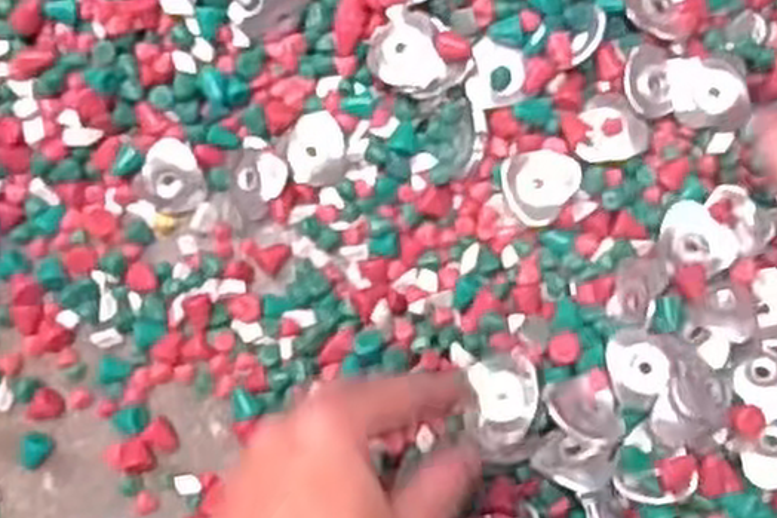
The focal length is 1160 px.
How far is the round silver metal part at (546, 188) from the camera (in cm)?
54.9
